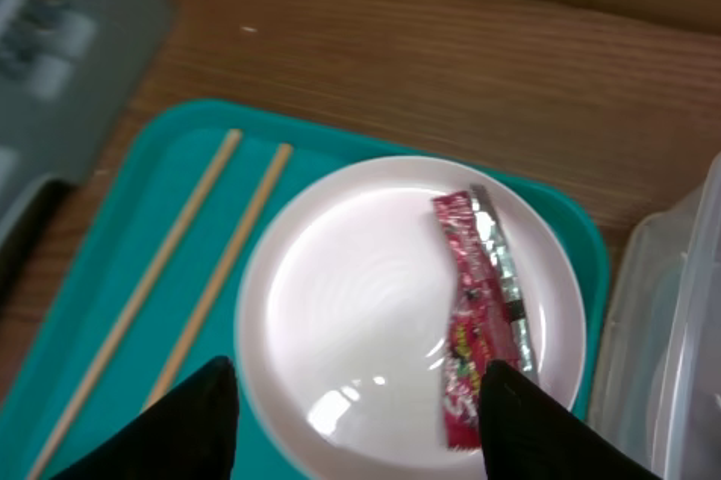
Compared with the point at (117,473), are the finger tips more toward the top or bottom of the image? top
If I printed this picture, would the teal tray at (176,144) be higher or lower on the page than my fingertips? higher
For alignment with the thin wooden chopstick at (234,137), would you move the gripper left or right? left
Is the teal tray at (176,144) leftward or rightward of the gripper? left
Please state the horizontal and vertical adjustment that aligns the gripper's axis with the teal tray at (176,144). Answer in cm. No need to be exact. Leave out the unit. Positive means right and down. -12, +3
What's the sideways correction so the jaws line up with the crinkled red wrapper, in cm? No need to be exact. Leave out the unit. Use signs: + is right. +6
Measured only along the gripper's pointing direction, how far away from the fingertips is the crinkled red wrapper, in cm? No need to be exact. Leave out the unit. 14
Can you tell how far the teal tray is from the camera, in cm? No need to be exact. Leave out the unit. 33
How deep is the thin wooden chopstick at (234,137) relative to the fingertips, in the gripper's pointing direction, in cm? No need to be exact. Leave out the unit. 25
